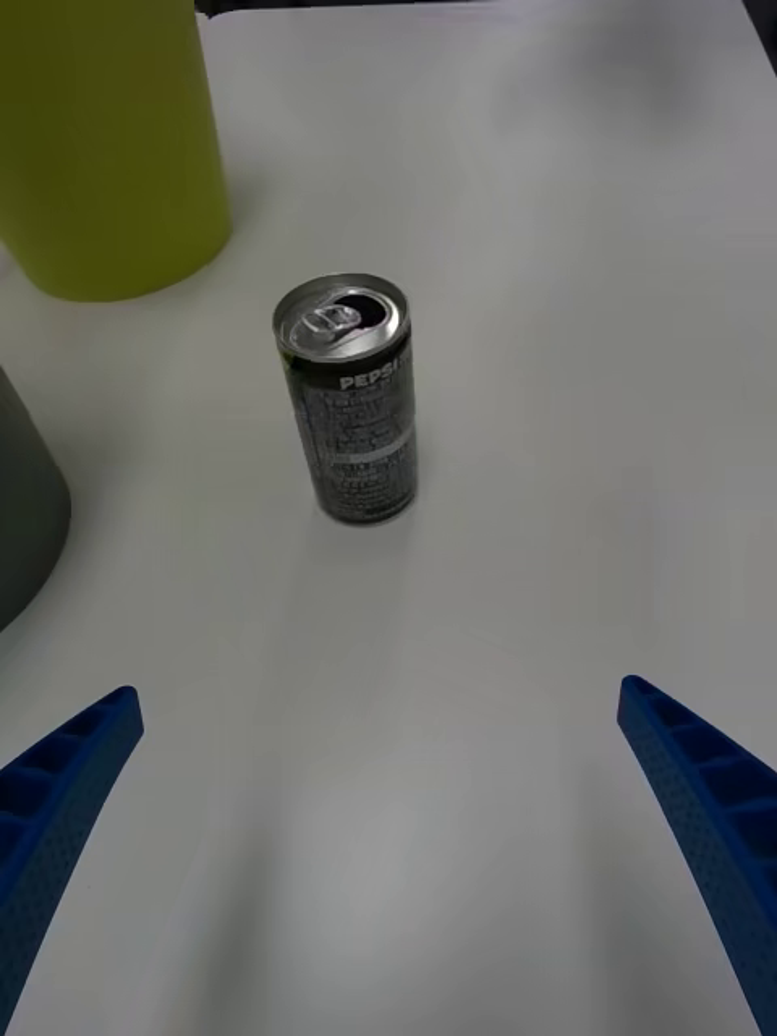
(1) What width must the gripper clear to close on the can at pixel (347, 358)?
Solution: 4.9cm
